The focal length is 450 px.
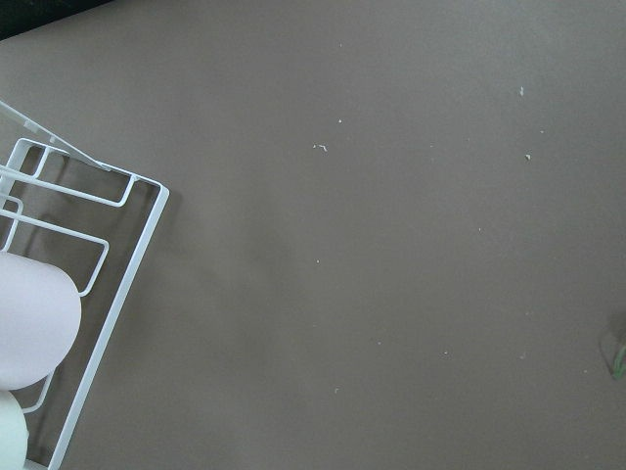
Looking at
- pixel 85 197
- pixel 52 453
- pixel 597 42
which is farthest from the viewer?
pixel 597 42

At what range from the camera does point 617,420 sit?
0.314 meters

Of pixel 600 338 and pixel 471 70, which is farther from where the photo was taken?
pixel 471 70

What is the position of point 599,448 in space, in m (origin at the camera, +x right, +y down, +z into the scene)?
(0.197, 0.145, 0.311)

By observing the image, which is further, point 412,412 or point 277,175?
point 277,175

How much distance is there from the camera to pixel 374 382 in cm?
32.7

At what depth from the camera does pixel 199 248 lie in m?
0.353

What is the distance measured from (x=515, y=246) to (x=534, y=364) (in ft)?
0.281

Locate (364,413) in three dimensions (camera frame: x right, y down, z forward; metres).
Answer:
(0.036, 0.125, 0.324)

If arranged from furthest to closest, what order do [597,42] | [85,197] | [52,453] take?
1. [597,42]
2. [52,453]
3. [85,197]

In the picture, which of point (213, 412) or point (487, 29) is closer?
point (213, 412)

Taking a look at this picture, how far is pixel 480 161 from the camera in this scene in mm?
353

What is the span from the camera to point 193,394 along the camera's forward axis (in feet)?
1.092

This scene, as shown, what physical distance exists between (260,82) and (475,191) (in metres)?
0.194

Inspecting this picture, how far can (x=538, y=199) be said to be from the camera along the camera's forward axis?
13.60 inches

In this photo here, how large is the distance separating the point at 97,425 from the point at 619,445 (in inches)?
14.56

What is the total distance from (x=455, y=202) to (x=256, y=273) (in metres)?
0.161

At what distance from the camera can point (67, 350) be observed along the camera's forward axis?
0.852 feet

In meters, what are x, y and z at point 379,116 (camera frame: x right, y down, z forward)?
(0.053, -0.098, 0.365)

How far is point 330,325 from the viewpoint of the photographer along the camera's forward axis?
0.337 metres

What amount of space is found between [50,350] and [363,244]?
21.4 centimetres

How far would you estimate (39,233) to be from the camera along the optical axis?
36.2 centimetres
